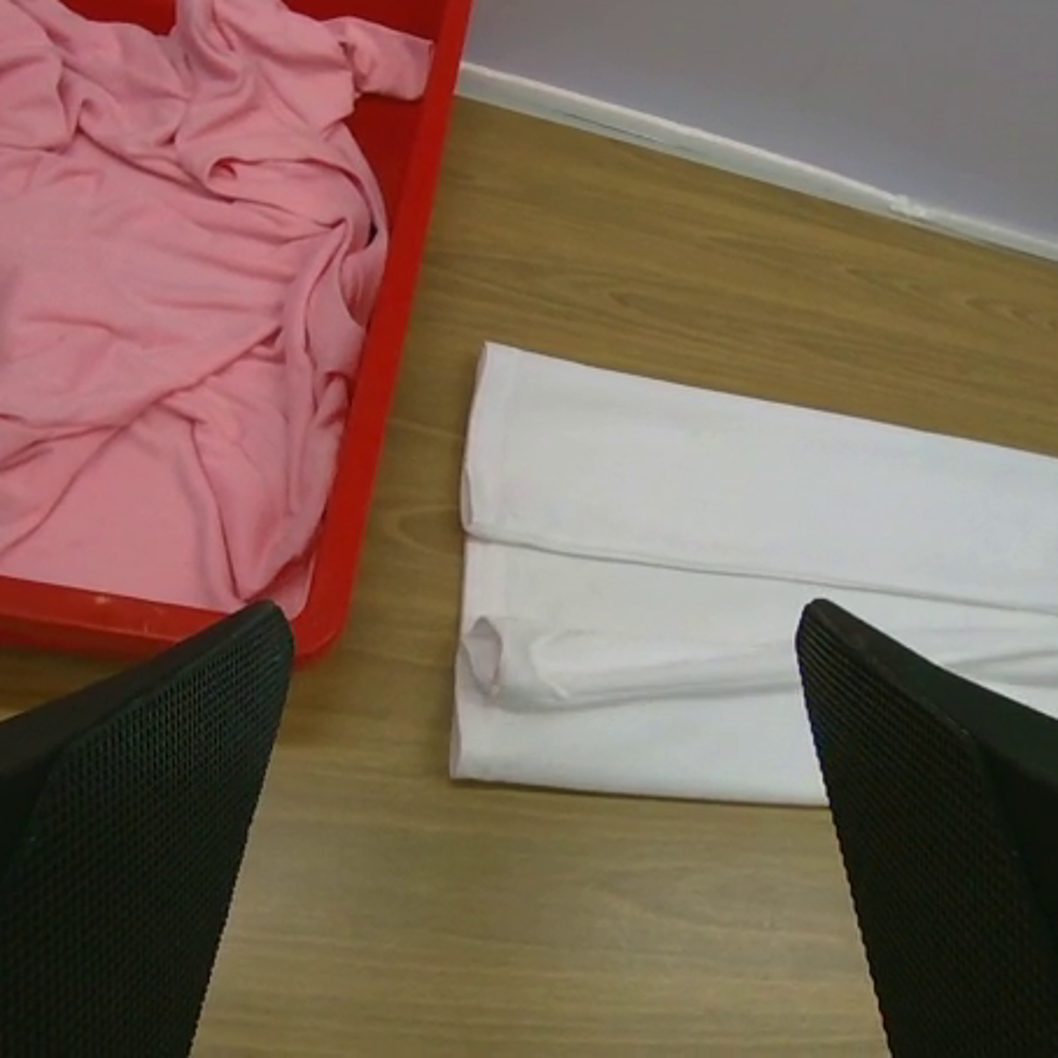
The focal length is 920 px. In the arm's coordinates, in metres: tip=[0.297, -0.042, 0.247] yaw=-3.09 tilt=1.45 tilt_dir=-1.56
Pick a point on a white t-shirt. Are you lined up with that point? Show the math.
White t-shirt: at (805, 546)
Spot straight below the gripper: (381, 884)
Error right in the image ~ 0.196 m
Error up in the image ~ 0.172 m
Image right, in the arm's axes = (cos(yaw), sin(yaw)) = (cos(-3.09), sin(-3.09)) = (-0.999, -0.052)
Image up, in the arm's axes = (-sin(yaw), cos(yaw)) = (0.052, -0.999)
Move = error right * image right + error up * image up = 0.196 * (-0.999, -0.052) + 0.172 * (0.052, -0.999) = (-0.187, -0.182) m
Goal = tip + move = (0.297, -0.042) + (-0.187, -0.182) = (0.110, -0.224) m
Length of the move = sqrt((-0.187)**2 + (-0.182)**2) = 0.261 m
Lined up (within 0.02 m)? 0.261 >= 0.02, so no
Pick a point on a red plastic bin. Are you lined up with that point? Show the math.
Red plastic bin: at (420, 150)
Spot straight below the gripper: (381, 884)
Error right in the image ~ -0.025 m (as if seen from straight overhead; perspective puts the point's pixel right of the landing spot)
Error up in the image ~ 0.305 m
Image right, in the arm's axes = (cos(yaw), sin(yaw)) = (cos(-3.09), sin(-3.09)) = (-0.999, -0.052)
Image up, in the arm's axes = (-sin(yaw), cos(yaw)) = (0.052, -0.999)
Move = error right * image right + error up * image up = -0.025 * (-0.999, -0.052) + 0.305 * (0.052, -0.999) = (0.041, -0.303) m
Goal = tip + move = (0.297, -0.042) + (0.041, -0.303) = (0.338, -0.345) m
Length of the move = sqrt(0.041**2 + (-0.303)**2) = 0.306 m
Lined up (within 0.02 m)? 0.306 >= 0.02, so no
